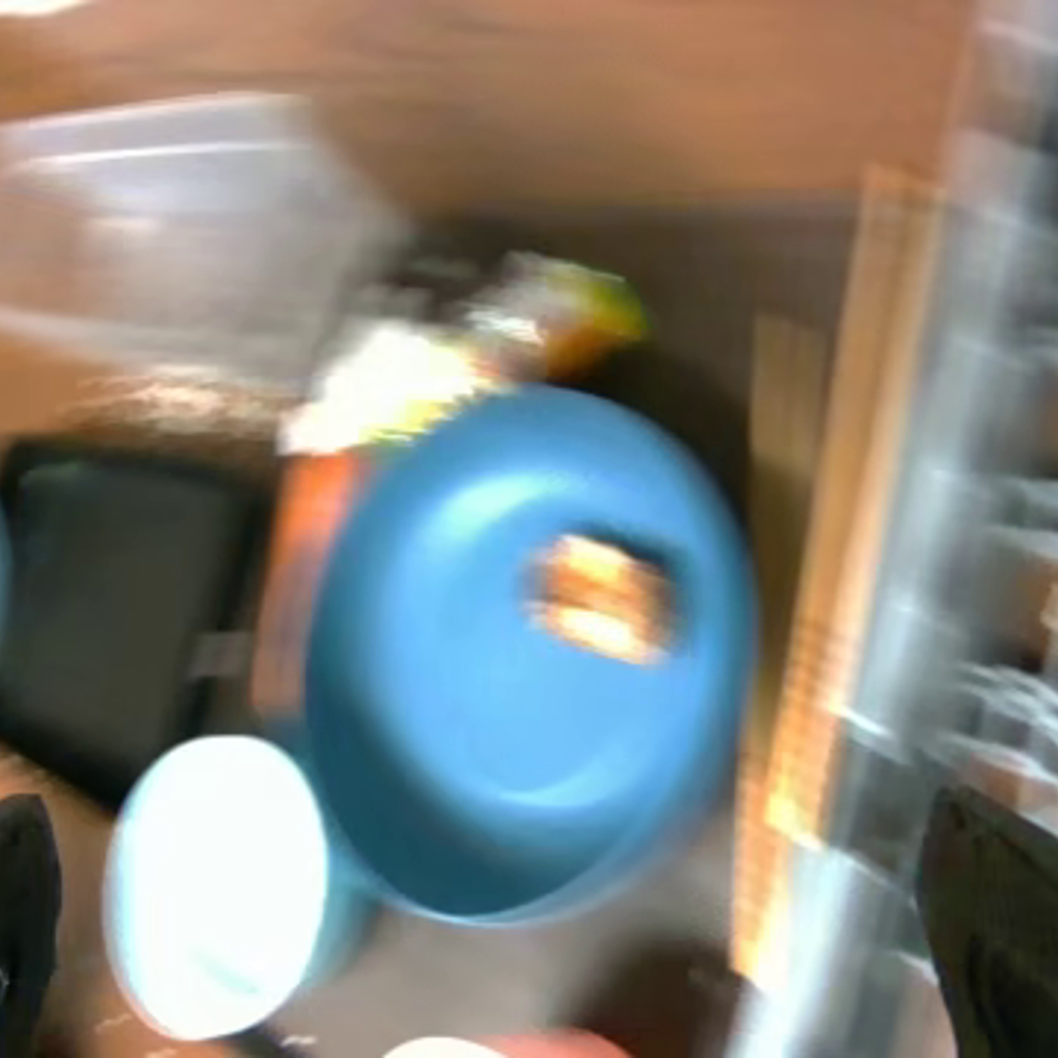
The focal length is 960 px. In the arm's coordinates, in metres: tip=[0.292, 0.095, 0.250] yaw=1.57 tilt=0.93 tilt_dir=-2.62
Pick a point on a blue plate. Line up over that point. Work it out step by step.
Blue plate: at (521, 759)
Spot straight below the gripper: (943, 867)
Gap right in the picture ≈ -0.153 m
Gap up in the picture ≈ 0.041 m
Picture right, in the arm's axes = (cos(yaw), sin(yaw)) = (cos(1.57), sin(1.57)) = (0.001, 1.000)
Picture up, in the arm's axes = (-sin(yaw), cos(yaw)) = (-1.000, 0.001)
Move = gap right × picture right + gap up × picture up = -0.153 × (0.001, 1.000) + 0.041 × (-1.000, 0.001) = (-0.041, -0.153) m
New position = tip + move = (0.292, 0.095) + (-0.041, -0.153) = (0.251, -0.058) m
Distance to move = √((-0.041)² + (-0.153)²) = 0.158 m
Lined up before moving (within 0.02 m)? 0.158 ≥ 0.02, so no
